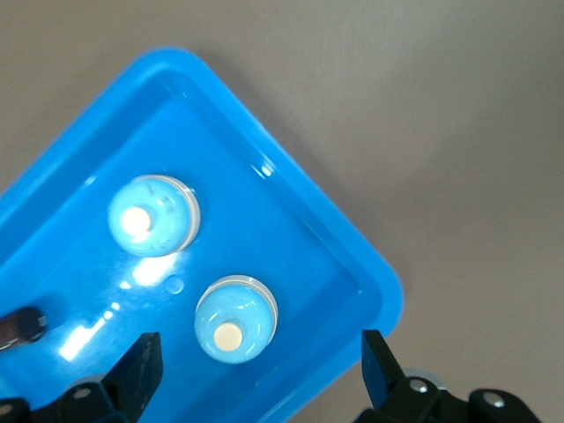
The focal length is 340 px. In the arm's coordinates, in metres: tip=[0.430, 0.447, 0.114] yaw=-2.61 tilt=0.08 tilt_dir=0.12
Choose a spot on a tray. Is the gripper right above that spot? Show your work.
Tray: pixel (167, 119)
Where the gripper would land: (279, 275)
Gap right in the picture ≈ -0.086 m
Gap up in the picture ≈ 0.125 m
Picture right, in the arm's axes = (cos(yaw), sin(yaw)) = (cos(-2.61), sin(-2.61)) = (-0.862, -0.507)
Picture up, in the arm's axes = (-sin(yaw), cos(yaw)) = (0.507, -0.862)
Move = gap right × picture right + gap up × picture up = -0.086 × (-0.862, -0.507) + 0.125 × (0.507, -0.862) = (0.138, -0.064) m
Target = tip + move = (0.430, 0.447) + (0.138, -0.064) = (0.568, 0.383) m
Length of the move = √(0.138² + (-0.064)²) = 0.152 m
Lined up (within 0.02 m)? 0.152 ≥ 0.02, so no
